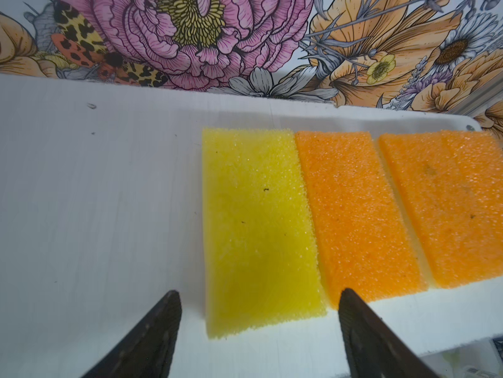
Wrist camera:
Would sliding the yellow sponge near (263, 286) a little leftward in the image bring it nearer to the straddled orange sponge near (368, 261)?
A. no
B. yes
A
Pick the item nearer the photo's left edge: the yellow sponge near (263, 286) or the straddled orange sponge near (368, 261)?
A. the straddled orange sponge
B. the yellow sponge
B
